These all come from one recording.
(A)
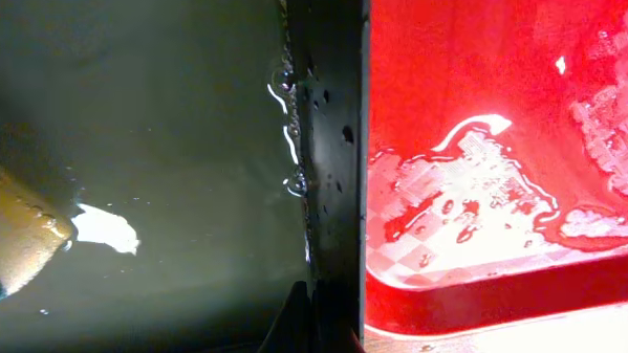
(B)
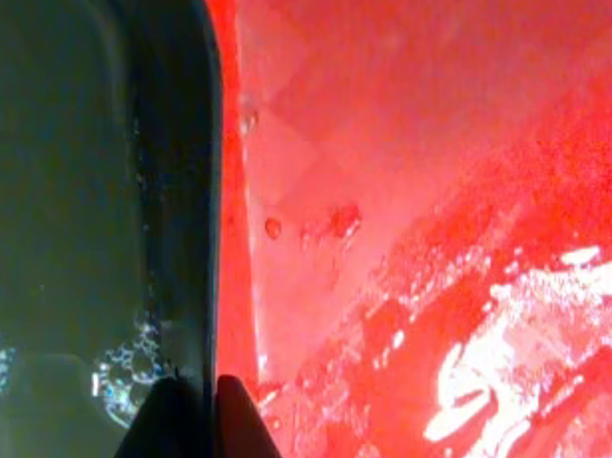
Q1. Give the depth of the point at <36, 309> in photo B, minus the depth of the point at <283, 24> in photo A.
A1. 3.1 cm

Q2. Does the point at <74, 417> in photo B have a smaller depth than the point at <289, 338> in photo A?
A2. Nope

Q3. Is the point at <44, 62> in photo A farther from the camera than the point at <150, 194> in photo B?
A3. Nope

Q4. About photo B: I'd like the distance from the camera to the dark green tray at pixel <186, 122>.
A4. 9.8 cm

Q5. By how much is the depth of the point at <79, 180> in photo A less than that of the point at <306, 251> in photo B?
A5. 2.9 cm

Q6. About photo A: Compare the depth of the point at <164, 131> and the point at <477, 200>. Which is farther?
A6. The point at <477, 200>

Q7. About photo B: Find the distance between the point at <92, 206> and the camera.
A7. 10.1 cm

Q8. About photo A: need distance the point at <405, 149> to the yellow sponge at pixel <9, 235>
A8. 10.3 cm

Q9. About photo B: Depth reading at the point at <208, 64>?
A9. 9.5 cm

